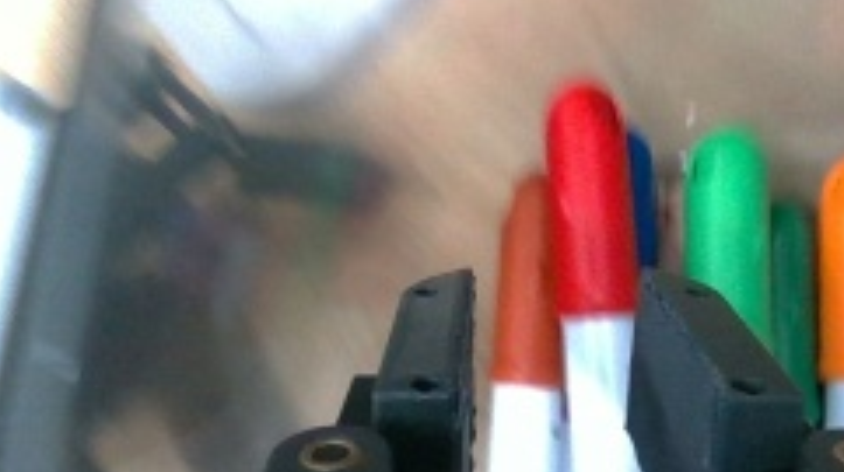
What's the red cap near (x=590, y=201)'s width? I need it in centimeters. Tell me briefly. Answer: Probably around 1.5 cm.
